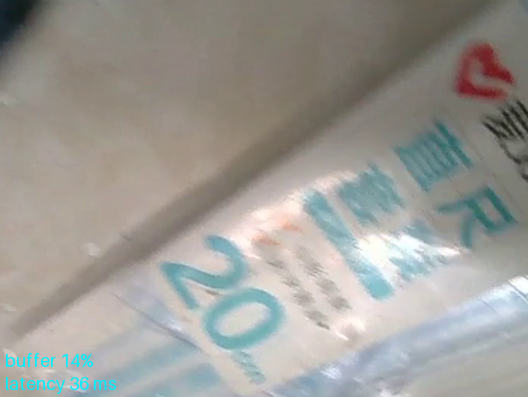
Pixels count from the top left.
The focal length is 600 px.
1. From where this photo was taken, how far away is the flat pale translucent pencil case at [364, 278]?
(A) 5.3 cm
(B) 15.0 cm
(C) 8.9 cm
B
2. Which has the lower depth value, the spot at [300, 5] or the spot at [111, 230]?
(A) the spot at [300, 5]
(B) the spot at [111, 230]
A
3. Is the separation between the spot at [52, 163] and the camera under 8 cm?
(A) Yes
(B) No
B
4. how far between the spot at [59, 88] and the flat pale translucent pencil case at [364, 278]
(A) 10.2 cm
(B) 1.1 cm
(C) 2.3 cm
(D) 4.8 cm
A
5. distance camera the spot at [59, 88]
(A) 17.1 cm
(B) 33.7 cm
A
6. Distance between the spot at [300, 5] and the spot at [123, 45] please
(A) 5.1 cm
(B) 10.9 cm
A
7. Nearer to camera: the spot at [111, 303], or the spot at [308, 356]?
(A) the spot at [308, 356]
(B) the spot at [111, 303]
A
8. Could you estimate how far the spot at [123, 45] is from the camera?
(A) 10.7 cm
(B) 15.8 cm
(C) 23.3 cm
B
